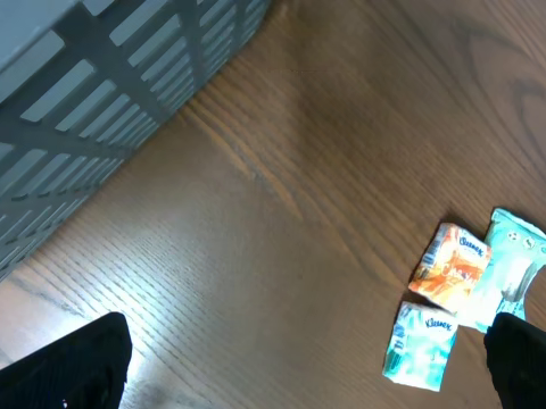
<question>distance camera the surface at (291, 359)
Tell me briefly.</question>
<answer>Measured from the camera, the surface at (291, 359) is 13.7 inches away.</answer>
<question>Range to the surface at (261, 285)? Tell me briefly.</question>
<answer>From where the picture was taken, the surface at (261, 285) is about 13.5 inches away.</answer>
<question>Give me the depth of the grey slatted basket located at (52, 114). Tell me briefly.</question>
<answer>The grey slatted basket located at (52, 114) appears at a camera distance of 5.2 inches.</answer>
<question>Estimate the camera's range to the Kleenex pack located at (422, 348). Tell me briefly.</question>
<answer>The estimated depth of the Kleenex pack located at (422, 348) from the camera is 12.9 inches.</answer>
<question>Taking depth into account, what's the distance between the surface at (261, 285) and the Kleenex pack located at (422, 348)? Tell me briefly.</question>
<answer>Between the surface at (261, 285) and the Kleenex pack located at (422, 348), the distance is 6.3 inches.</answer>
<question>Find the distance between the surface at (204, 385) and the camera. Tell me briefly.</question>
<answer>In this image, the depth of the surface at (204, 385) is roughly 13.4 inches.</answer>
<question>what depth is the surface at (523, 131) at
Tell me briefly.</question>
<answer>The range from the camera to the surface at (523, 131) is 14.5 inches.</answer>
